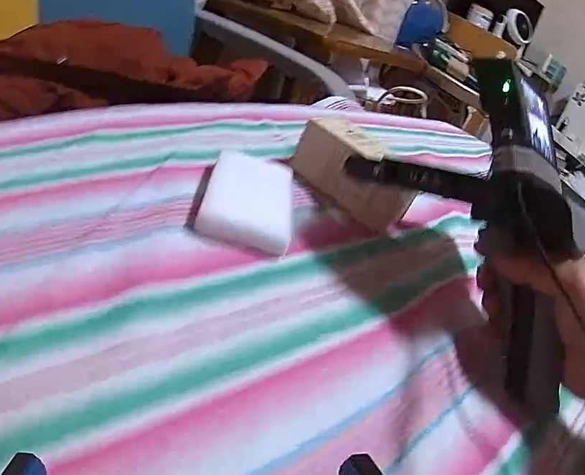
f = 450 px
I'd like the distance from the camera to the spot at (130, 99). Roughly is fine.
47 cm
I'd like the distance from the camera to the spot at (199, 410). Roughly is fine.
17 cm
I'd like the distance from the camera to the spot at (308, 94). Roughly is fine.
81 cm
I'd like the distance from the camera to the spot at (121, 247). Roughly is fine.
23 cm
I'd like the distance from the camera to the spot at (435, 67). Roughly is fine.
172 cm
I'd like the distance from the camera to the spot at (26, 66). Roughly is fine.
41 cm
